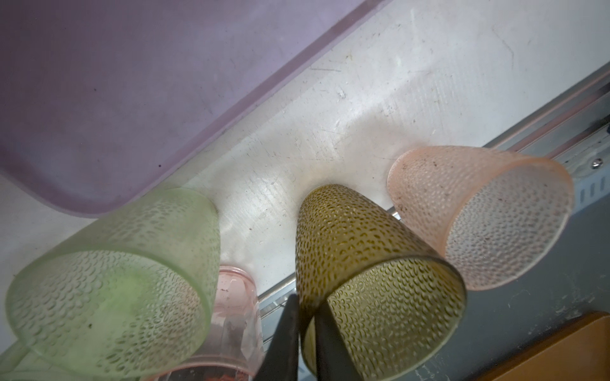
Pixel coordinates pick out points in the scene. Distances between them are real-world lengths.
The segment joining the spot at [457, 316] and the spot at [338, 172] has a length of 106 mm.
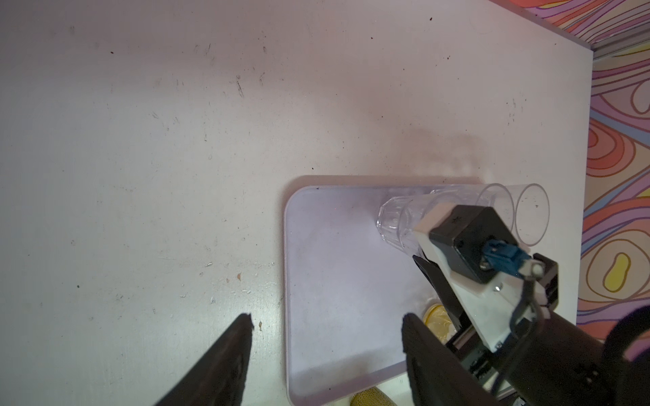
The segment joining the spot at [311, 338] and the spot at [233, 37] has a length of 346 mm.
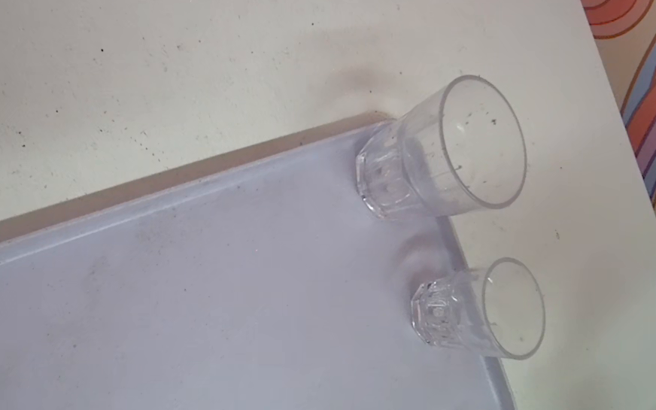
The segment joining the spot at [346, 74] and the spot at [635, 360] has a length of 434 mm.
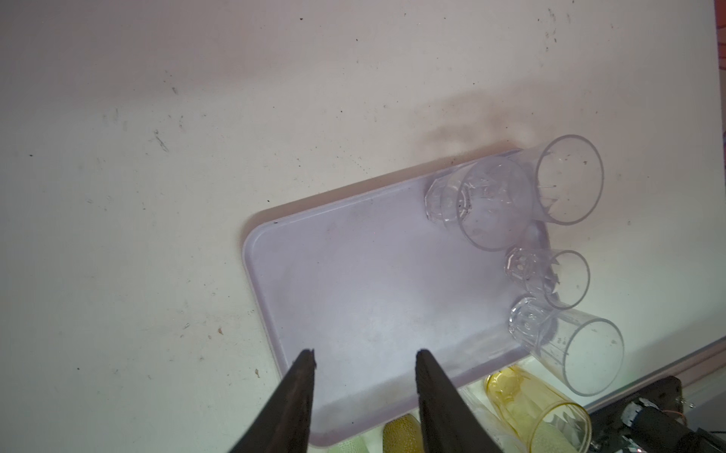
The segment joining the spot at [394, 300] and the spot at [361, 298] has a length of 44 mm.
